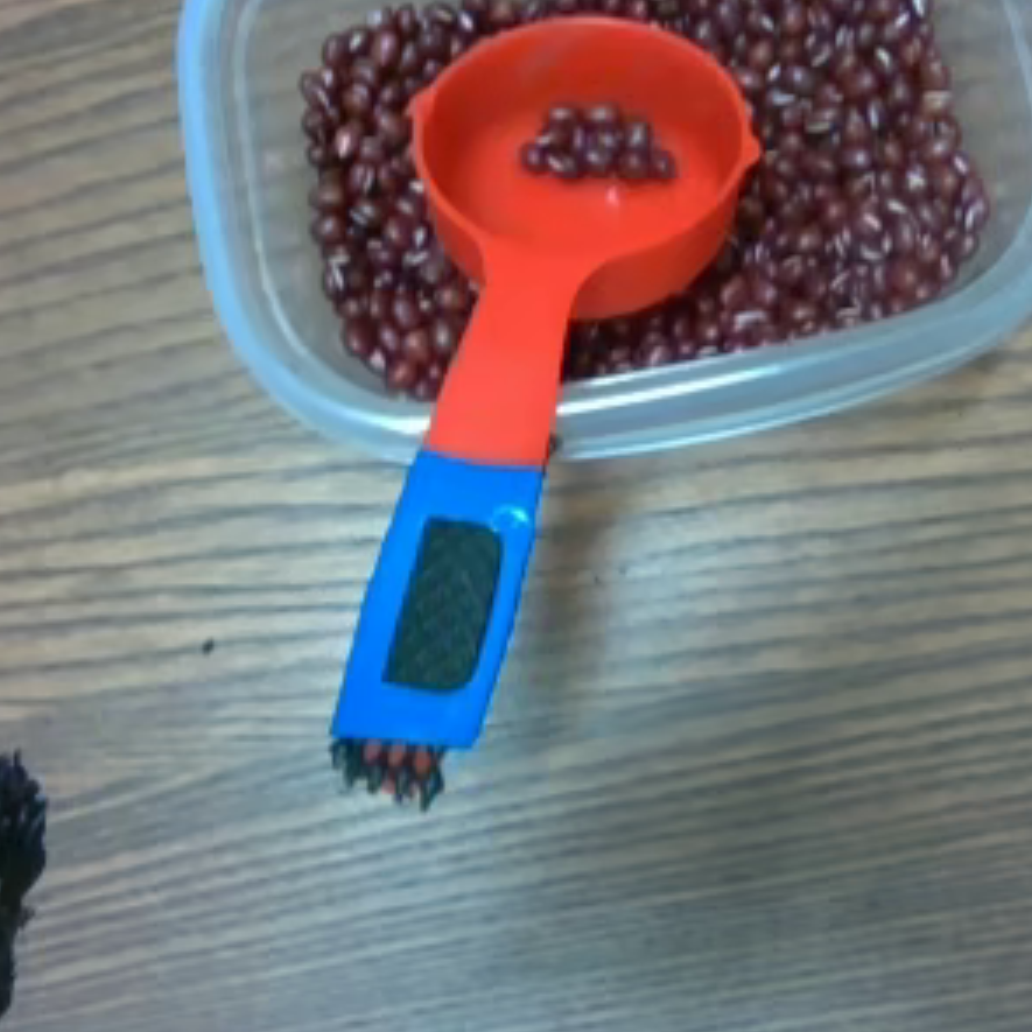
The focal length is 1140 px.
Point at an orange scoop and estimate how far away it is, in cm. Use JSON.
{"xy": [592, 278], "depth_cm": 20.0}
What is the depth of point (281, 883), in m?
0.254
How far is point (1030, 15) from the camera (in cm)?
20.0
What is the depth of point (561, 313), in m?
0.194
